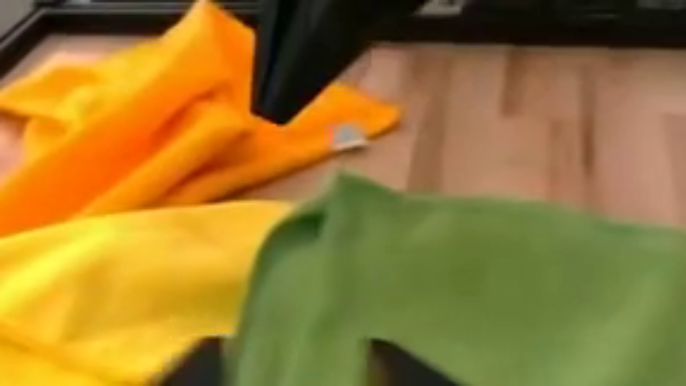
Operator: Find the distance between the surface at (510, 351) and the camera. Use a full sentence.
Robot: The surface at (510, 351) has a depth from the camera of 31.9 centimetres.
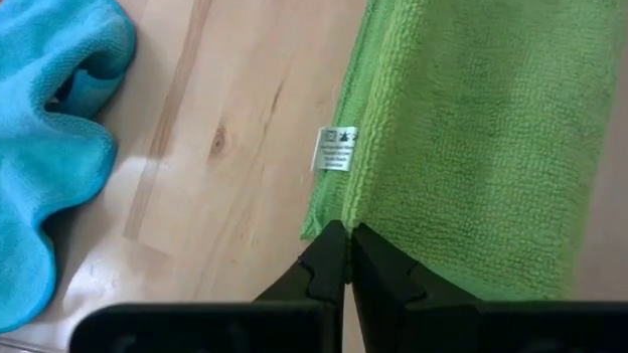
Operator: Find the distance between the surface at (158, 203) and the camera. Use a full sentence.
Robot: The surface at (158, 203) has a depth from the camera of 18.9 centimetres.
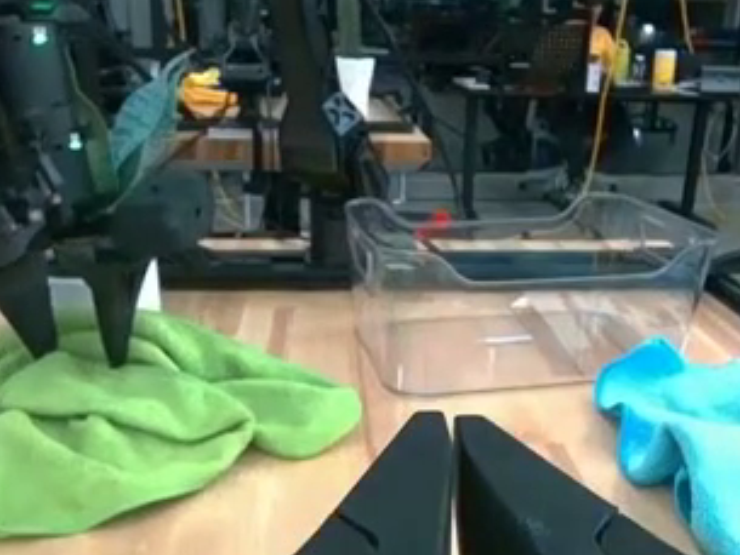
Operator: Find the distance between the surface at (205, 466) and the camera. Use a full sentence.
Robot: The surface at (205, 466) has a depth from the camera of 42.7 centimetres.
